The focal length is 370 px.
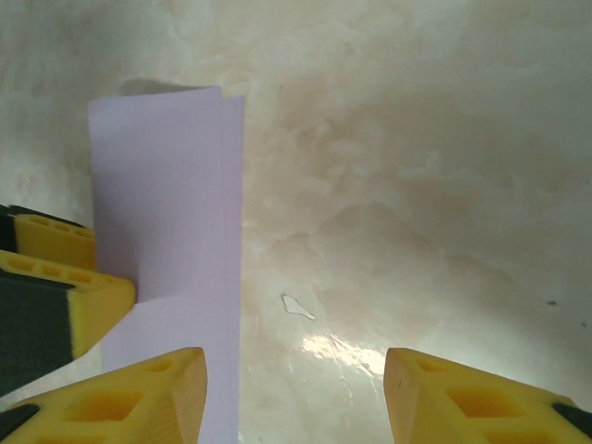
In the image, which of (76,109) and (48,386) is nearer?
(76,109)

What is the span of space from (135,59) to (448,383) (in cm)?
21.5

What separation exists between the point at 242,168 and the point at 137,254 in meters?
0.094

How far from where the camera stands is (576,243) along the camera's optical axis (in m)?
0.095

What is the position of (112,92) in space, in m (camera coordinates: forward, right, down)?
(0.220, -0.109, -0.077)

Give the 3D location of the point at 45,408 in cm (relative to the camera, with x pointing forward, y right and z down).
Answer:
(6.2, -4.3, 3.2)

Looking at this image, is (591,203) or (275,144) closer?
(591,203)

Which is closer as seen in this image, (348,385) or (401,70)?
(401,70)

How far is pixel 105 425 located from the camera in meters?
0.058

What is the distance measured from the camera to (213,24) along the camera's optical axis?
16.6 centimetres

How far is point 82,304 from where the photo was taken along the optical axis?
15.8cm

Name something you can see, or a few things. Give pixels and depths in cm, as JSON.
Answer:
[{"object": "paper", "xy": [172, 232], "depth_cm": 19.5}, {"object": "small white fleck", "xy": [296, 305], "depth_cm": 15.1}]

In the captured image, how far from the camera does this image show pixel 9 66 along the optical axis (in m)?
0.314

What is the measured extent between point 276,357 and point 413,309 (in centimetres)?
6.7

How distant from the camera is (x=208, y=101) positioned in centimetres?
17.2

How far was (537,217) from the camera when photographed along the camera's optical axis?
0.100 metres

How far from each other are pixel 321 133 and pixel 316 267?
5.1 centimetres

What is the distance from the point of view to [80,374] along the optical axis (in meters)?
0.277
